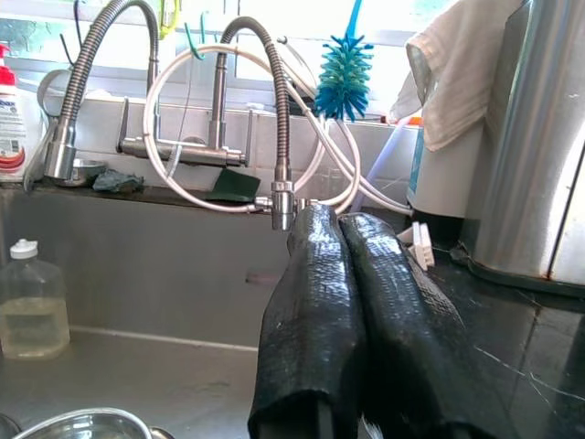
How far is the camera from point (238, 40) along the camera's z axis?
47.7 centimetres

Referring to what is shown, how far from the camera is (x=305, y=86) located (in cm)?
42.2

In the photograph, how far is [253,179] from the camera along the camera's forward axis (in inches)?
21.32

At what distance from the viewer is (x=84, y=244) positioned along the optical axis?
545mm

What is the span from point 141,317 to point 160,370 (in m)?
0.093

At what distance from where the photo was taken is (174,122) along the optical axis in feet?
1.739

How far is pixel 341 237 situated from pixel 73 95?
0.353 m

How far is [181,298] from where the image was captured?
55.6 cm

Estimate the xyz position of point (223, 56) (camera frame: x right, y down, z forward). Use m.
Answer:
(-0.090, -0.210, 0.476)

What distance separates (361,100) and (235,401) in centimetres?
41.4

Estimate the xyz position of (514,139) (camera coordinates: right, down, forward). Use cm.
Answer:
(18.5, -6.5, 30.2)

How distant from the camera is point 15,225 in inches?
21.41

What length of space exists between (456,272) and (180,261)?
38.0 centimetres

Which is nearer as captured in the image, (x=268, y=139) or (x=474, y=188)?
(x=474, y=188)

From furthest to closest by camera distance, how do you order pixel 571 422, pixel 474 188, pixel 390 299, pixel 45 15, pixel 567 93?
pixel 45 15 > pixel 474 188 > pixel 567 93 > pixel 571 422 > pixel 390 299

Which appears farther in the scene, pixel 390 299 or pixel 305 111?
pixel 305 111

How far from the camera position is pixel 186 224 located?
21.20 inches

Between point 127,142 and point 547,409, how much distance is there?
51.6cm

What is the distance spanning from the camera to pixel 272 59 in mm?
402

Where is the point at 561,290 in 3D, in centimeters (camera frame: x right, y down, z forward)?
(22.2, 6.0, 29.9)

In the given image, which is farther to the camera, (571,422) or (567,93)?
(567,93)

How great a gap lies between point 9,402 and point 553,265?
0.578m

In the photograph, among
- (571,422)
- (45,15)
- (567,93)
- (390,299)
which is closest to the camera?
(390,299)
